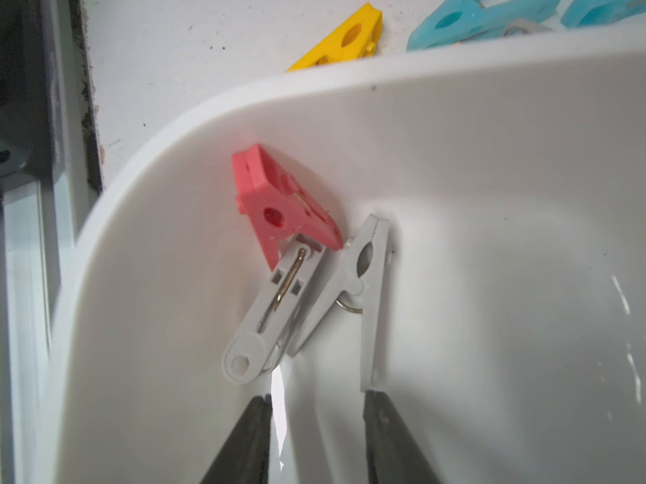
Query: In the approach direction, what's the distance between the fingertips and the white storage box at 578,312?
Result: approx. 14 mm
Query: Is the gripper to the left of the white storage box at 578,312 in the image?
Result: yep
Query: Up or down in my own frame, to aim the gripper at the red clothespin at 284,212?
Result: up
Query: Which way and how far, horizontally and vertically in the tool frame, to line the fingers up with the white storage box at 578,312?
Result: right by 87 mm and up by 23 mm
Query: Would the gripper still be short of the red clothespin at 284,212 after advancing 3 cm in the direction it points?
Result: nope
